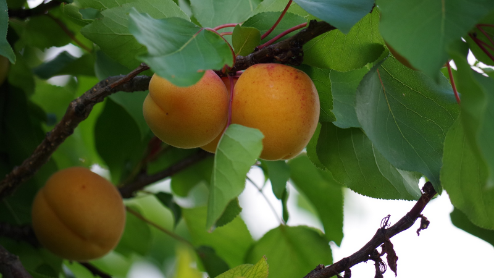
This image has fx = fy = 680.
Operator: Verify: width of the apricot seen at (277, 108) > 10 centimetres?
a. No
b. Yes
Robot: a
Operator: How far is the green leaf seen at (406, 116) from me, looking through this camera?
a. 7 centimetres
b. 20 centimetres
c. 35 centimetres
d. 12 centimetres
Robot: c
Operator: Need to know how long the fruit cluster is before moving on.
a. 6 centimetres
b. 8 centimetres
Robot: b
